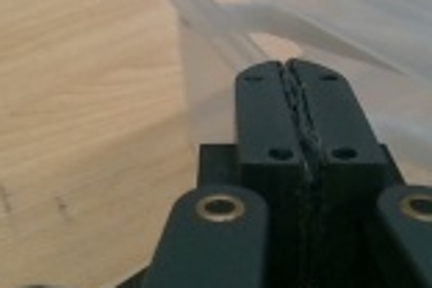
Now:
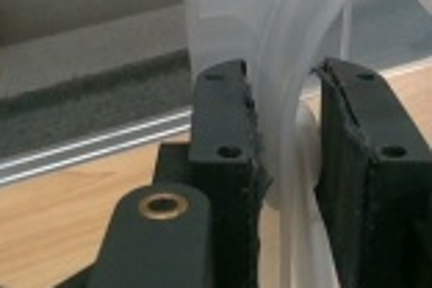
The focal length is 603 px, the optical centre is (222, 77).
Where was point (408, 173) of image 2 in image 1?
on the gripper
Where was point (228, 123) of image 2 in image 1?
on the gripper
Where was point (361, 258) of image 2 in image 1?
on the gripper
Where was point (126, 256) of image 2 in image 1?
on the gripper
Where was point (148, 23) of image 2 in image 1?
out of view
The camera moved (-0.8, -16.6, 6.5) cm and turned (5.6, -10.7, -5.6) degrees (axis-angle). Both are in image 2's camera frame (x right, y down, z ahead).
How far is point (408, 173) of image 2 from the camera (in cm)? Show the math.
In image 1: it moves with the camera, so can't triangulate
Depth by eye ≈ 7.8 cm
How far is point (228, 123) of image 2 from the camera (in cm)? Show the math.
In image 1: it moves with the camera, so can't triangulate
Depth by eye ≈ 9.3 cm
